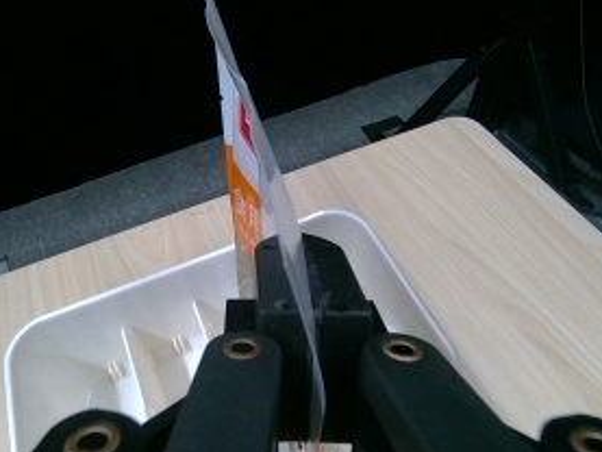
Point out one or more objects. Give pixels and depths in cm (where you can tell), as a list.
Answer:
- packet (251, 161)
- tray (70, 335): 28.9 cm

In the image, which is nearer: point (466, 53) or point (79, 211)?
point (79, 211)

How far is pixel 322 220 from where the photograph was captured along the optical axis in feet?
1.052

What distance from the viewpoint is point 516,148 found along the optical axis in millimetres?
1413

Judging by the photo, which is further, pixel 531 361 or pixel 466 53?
pixel 466 53

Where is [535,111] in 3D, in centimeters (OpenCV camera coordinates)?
(60.0, -29.4, 129.6)

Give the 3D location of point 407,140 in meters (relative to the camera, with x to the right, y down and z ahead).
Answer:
(0.106, -0.087, 0.496)

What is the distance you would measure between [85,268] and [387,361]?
15.29 inches

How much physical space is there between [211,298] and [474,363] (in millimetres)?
193

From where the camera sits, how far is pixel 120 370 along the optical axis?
0.333 m

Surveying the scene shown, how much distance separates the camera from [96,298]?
0.277 m

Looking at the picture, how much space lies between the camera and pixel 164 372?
33.6 centimetres

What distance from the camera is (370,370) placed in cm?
7.0

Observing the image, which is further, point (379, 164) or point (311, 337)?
point (379, 164)

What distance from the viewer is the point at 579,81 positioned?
1196 millimetres

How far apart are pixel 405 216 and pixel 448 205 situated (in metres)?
0.041

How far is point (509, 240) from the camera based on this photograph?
41.7cm

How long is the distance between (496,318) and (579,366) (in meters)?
0.059
